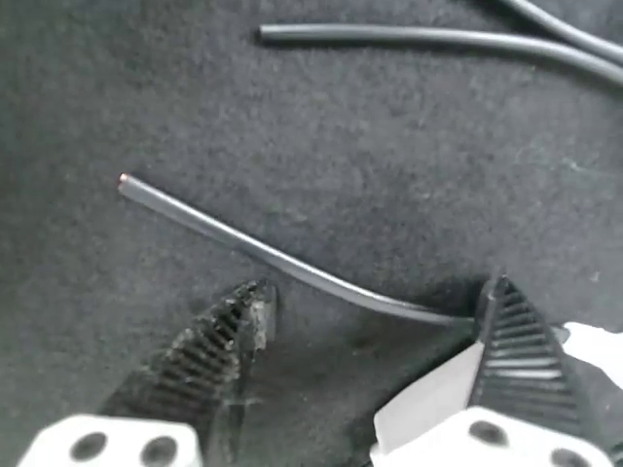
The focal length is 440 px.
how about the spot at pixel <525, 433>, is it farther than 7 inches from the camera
no

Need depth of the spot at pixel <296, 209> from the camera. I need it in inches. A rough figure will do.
5 inches

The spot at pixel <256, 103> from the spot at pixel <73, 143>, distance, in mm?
43 millimetres

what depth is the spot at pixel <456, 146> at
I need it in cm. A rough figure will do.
11 centimetres

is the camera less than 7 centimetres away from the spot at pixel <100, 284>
no

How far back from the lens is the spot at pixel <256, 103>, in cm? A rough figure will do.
10 centimetres

